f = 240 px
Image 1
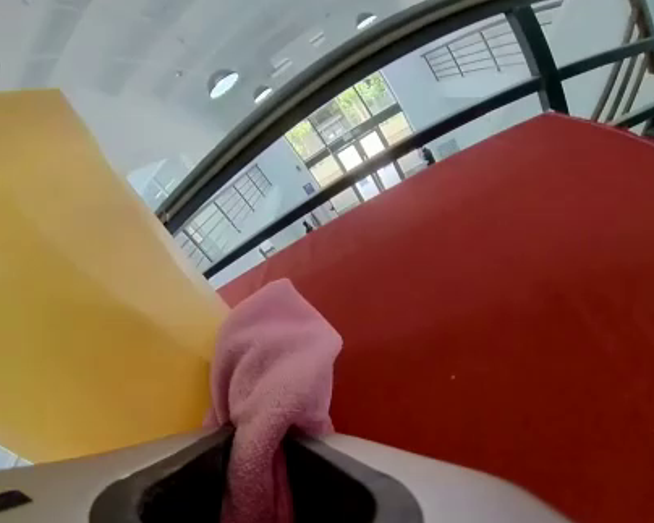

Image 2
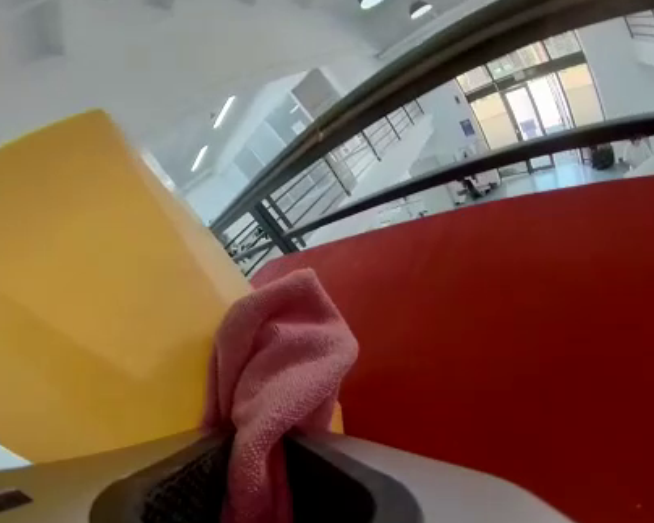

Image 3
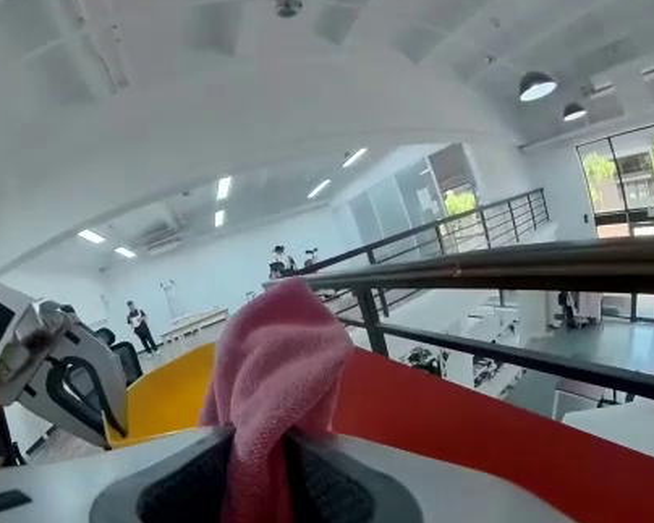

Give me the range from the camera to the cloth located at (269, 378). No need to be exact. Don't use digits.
Ten centimetres.
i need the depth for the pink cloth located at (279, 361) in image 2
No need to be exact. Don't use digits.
Ten centimetres.
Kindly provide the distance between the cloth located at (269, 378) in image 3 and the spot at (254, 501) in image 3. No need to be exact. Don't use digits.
Six centimetres.
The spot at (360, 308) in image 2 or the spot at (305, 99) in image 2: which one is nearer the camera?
The spot at (360, 308) in image 2.
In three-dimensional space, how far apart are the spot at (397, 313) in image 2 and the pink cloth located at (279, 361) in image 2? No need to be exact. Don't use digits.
Twenty-three centimetres.
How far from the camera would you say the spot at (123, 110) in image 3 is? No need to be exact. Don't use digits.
One hundred seventy centimetres.
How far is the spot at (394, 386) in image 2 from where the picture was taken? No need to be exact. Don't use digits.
Twenty-three centimetres.
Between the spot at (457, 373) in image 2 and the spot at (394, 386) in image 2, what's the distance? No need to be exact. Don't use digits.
Six centimetres.
